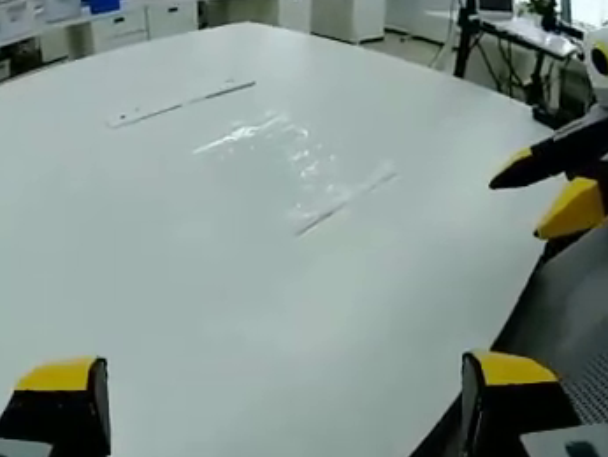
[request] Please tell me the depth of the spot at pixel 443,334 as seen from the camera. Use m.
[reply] 0.276m
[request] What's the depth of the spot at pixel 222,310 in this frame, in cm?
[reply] 28.7cm
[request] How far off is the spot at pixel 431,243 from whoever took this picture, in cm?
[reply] 35.9cm
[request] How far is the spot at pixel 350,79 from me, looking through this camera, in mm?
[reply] 738mm
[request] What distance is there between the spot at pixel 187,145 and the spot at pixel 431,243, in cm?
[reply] 34.4cm
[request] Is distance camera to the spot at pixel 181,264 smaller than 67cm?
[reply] yes
